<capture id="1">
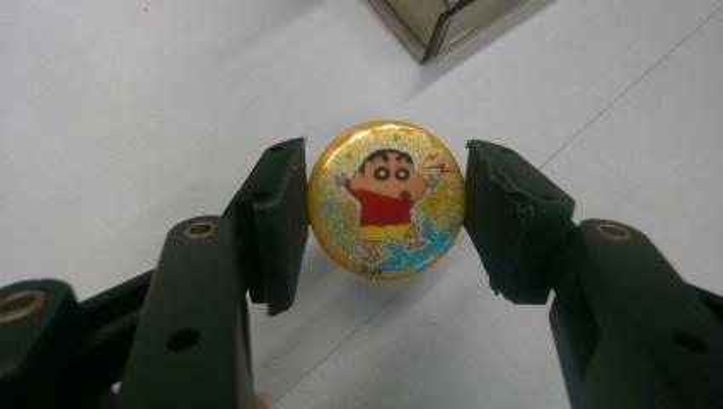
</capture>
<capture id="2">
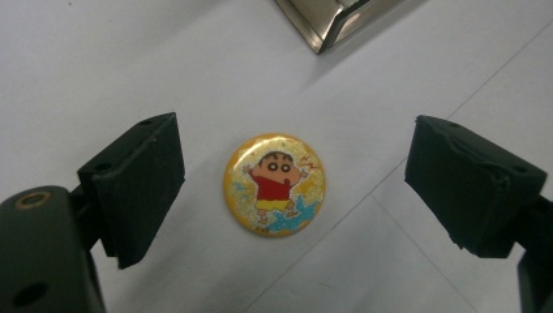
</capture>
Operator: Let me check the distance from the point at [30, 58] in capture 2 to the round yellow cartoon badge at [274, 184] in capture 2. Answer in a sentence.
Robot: In the real scene, the point at [30, 58] in capture 2 and the round yellow cartoon badge at [274, 184] in capture 2 are separated by 12.7 centimetres, point to point.
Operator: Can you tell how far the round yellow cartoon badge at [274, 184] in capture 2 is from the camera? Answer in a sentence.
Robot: The round yellow cartoon badge at [274, 184] in capture 2 sits 11.9 centimetres from the camera.
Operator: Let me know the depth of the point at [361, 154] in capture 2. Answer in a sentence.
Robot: From where the picture was taken, the point at [361, 154] in capture 2 is about 13.2 centimetres away.
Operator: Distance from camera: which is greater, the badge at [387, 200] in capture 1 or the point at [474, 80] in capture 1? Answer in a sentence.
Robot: Between the badge at [387, 200] in capture 1 and the point at [474, 80] in capture 1, the object deeper in the scene is the point at [474, 80] in capture 1.
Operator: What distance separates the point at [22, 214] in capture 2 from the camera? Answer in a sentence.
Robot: Seen from the camera, the point at [22, 214] in capture 2 lies at a depth of 5.9 centimetres.
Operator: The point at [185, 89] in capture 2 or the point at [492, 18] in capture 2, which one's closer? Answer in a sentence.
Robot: Between the point at [492, 18] in capture 2 and the point at [185, 89] in capture 2, the one more in the foreground is the point at [185, 89] in capture 2.
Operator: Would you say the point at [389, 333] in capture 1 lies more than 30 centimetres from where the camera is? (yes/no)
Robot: No.
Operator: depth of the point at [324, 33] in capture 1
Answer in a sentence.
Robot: From where the picture was taken, the point at [324, 33] in capture 1 is about 16.3 centimetres away.
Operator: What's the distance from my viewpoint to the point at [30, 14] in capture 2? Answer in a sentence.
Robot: Relative to the camera, the point at [30, 14] in capture 2 sits at a depth of 13.5 centimetres.
